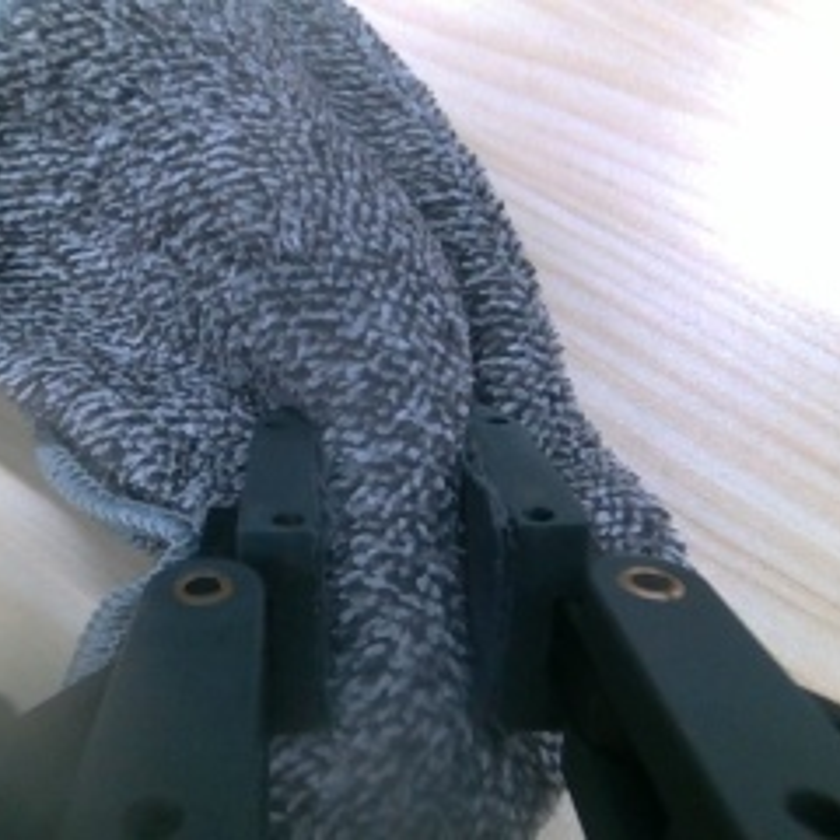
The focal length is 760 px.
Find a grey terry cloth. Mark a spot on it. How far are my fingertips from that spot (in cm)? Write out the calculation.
Where the fingertips would meet: at (374, 463), depth ≈ 11.2 cm
Grey terry cloth: at (162, 201), depth ≈ 9.8 cm
Forward = object depth − fingertip depth = 9.8 − 11.2 = -1.4 cm
Right of the fingertips ≈ -2.8 cm
Down from the fingertips ≈ -3.5 cm
Total distance = √(forward² + right² + down²) = √((-1.4)² + (-2.8)² + (-3.5)²) = 4.7 cm
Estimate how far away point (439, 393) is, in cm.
9.2
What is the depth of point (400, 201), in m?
0.10
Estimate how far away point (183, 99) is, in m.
0.10
